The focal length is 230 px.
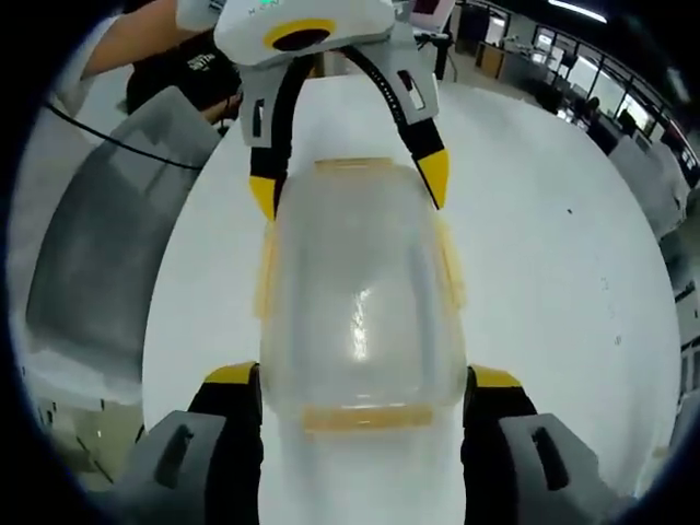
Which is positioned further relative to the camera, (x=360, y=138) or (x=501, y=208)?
(x=360, y=138)

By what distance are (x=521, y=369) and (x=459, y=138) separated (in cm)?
33.9

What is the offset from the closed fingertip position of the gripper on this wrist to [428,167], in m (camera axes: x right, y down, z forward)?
(0.033, -0.118, 0.006)

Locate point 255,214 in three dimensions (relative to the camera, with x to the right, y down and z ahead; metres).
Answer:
(-0.117, -0.059, 0.241)

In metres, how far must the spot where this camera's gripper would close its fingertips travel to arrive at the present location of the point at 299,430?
0.096

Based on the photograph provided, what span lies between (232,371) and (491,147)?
43.3 cm

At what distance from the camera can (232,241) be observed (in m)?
0.226

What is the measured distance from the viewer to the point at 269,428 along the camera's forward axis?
146 mm

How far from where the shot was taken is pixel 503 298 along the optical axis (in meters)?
0.191

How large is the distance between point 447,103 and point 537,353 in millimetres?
487

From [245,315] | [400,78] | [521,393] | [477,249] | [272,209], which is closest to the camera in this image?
[521,393]

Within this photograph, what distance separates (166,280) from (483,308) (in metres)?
0.343

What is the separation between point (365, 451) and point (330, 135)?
38.6 cm

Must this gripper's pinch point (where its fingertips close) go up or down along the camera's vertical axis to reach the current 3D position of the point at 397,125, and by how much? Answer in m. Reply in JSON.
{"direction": "up", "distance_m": 0.141}

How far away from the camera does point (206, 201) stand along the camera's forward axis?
0.846 feet

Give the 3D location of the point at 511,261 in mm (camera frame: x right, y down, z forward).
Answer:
(162, -5, 208)

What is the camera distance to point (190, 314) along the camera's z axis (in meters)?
0.188

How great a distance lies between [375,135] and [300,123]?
0.452 ft

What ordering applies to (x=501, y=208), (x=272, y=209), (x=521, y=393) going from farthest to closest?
(x=501, y=208)
(x=272, y=209)
(x=521, y=393)

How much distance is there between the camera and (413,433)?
143mm

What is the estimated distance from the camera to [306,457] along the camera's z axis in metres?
0.134

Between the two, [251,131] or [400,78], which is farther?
[251,131]

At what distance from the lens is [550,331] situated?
17.1 centimetres

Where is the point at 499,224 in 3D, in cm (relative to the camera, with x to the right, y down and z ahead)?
(16.3, -4.8, 22.9)

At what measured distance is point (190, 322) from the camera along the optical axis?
185 millimetres

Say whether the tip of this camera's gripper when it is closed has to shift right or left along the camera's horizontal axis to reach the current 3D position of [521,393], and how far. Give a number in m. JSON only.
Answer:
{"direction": "right", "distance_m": 0.055}
